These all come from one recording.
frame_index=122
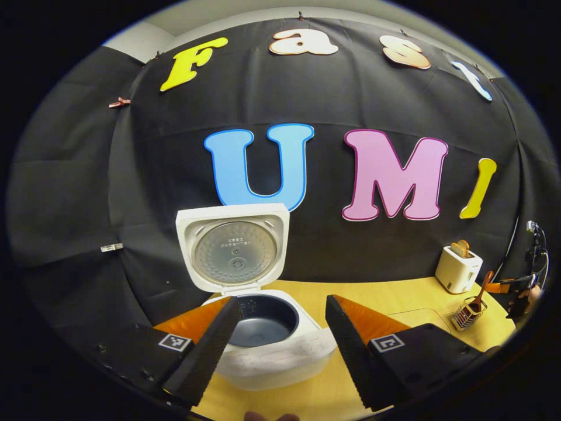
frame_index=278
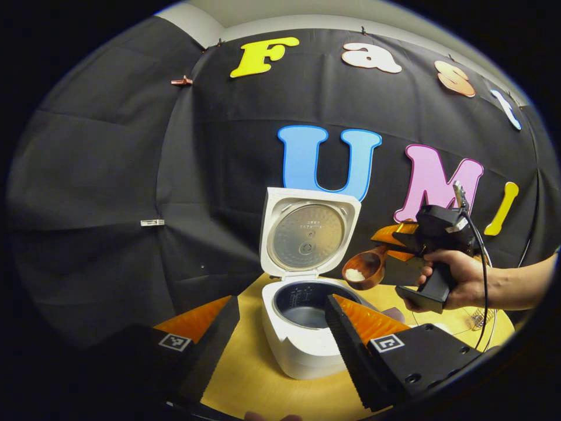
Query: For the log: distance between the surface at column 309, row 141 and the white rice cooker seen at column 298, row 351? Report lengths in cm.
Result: 60
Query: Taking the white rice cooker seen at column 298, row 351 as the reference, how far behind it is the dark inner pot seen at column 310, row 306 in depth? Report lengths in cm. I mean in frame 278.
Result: 27
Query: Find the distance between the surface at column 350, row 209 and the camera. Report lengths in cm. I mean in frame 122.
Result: 51
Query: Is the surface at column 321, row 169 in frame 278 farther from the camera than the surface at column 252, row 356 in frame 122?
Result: yes
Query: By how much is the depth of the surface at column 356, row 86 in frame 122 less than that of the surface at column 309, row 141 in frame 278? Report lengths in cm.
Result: 16
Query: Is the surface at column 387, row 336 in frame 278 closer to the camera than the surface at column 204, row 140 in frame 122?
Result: yes
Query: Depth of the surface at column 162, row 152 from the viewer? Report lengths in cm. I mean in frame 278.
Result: 62
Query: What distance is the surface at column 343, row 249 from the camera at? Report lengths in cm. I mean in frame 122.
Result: 57
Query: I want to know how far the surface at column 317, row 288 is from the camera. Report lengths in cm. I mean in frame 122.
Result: 62
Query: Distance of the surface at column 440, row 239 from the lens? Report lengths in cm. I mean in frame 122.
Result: 47
